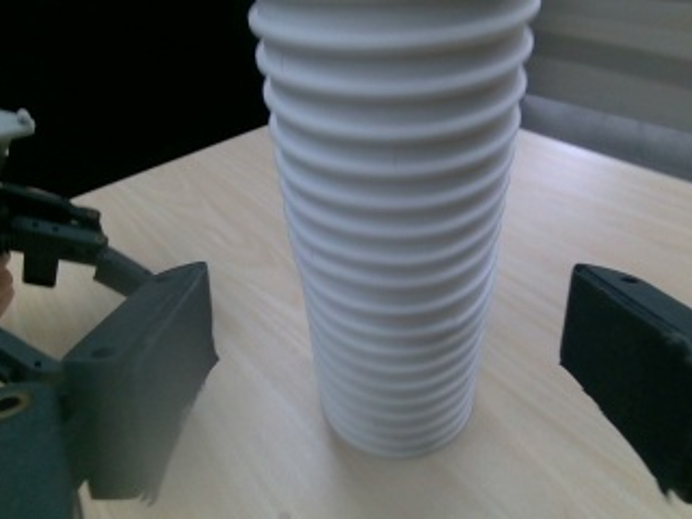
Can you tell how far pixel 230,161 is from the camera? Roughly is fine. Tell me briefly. Roughly 52cm.
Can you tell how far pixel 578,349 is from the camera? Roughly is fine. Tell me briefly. Roughly 9cm.
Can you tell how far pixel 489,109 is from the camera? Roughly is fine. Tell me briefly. Roughly 14cm.
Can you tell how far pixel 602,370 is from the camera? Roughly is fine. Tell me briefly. Roughly 9cm.
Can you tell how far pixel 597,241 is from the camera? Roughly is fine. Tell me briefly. Roughly 37cm.
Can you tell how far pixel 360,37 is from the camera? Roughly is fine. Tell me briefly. Roughly 12cm.
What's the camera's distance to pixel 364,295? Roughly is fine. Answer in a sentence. The camera is 17cm from pixel 364,295.
